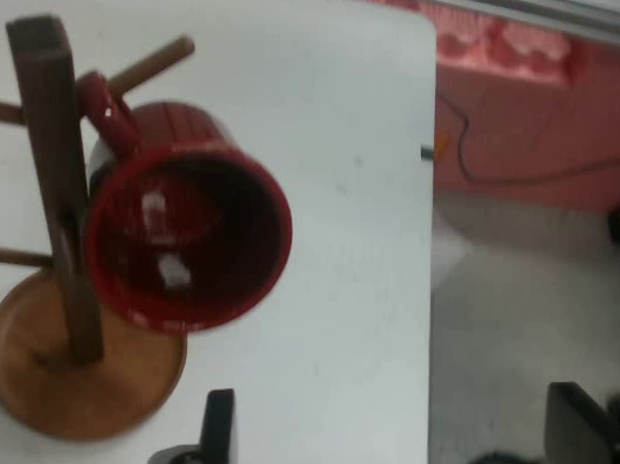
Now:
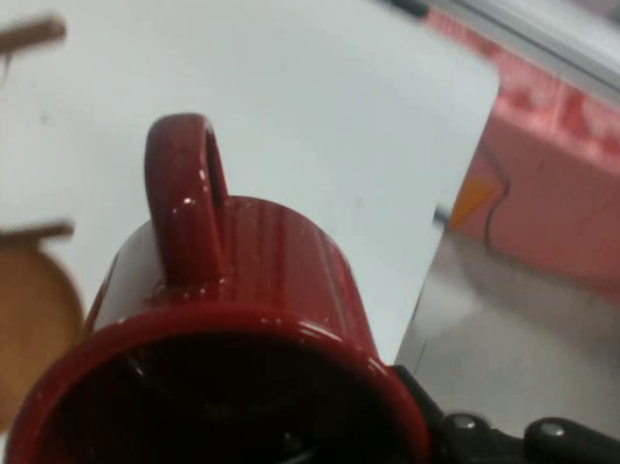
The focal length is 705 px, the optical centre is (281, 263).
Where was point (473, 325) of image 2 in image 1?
[469, 264]
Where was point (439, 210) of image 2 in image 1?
[424, 148]
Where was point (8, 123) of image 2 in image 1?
hidden
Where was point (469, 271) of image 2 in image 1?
[450, 219]
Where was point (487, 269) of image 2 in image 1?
[464, 212]
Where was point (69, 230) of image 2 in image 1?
hidden
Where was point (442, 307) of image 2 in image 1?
[437, 257]
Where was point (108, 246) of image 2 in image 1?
hidden
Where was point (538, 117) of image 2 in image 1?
[469, 57]
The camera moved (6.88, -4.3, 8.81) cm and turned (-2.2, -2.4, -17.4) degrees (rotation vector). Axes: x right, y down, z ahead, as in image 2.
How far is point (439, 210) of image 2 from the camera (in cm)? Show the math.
Match in image 1: (424, 148)
Lens distortion: small
Without the rotation = (424, 148) rotated by (2.2, 2.4, 17.4) degrees = (488, 173)
Parallax in x = 488 - 439 = 49 px
Pixels from centre = 488 - 281 = 207 px
Depth = (focal length × move right - pixels from centre × move ahead) / parallax = (705 × 6.88 - 207 × 8.81) / 49 = (4850.4 - 1823.67) / 49 = 3026.73 / 49 = 61.8 cm
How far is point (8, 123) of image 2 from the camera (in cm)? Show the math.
Match in image 1: hidden, so can't triangulate
Depth ≈ 54.4 cm
